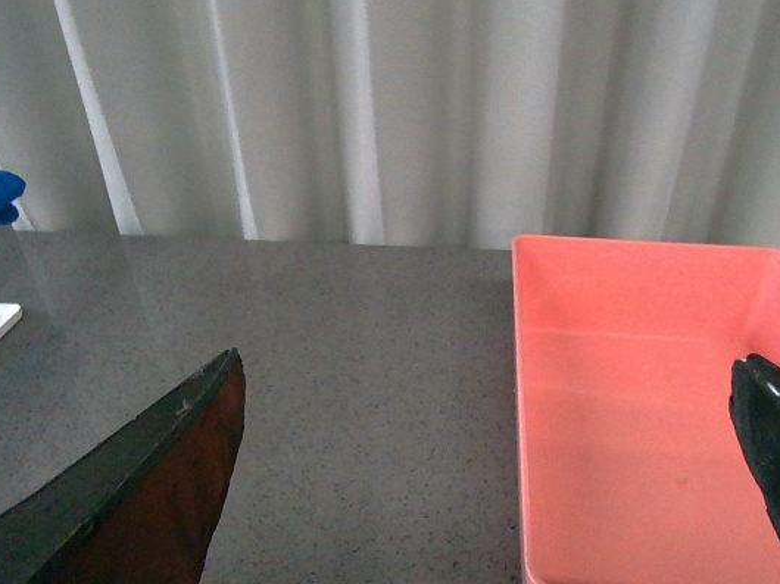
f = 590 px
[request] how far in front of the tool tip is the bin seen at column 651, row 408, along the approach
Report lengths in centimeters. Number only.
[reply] 27.1
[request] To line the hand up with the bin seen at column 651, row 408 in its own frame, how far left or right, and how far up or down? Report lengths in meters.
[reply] right: 0.173 and down: 0.293
